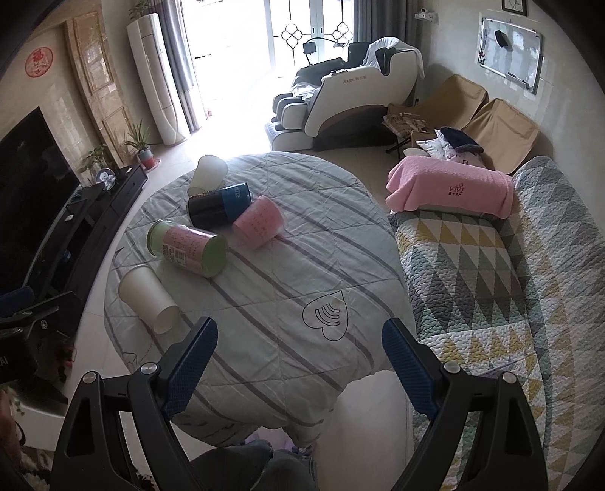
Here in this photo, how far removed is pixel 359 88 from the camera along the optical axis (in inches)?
52.55

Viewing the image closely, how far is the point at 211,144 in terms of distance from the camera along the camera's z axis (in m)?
2.083

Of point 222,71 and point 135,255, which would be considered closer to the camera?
point 135,255

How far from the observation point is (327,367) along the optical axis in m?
0.261

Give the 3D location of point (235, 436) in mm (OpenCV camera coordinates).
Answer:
(-146, 415, 413)

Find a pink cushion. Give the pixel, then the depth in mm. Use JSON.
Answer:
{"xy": [450, 189], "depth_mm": 747}

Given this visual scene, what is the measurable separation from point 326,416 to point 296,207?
35.3cm

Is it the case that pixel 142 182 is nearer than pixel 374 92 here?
No

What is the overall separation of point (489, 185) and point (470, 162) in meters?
0.313

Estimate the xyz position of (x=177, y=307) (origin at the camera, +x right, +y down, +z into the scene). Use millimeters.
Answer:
(-169, 68, 292)

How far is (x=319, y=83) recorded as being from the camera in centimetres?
167.1

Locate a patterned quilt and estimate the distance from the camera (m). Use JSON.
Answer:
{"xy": [492, 283], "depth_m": 0.661}

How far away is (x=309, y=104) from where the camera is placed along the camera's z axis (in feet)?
4.774

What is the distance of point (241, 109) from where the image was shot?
264.3 centimetres

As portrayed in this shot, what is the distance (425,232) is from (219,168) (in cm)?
73.9

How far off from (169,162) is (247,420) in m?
2.430

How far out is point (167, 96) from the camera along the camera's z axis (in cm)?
174.9

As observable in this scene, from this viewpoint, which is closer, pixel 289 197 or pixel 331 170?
pixel 289 197

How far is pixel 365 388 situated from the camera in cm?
82.4
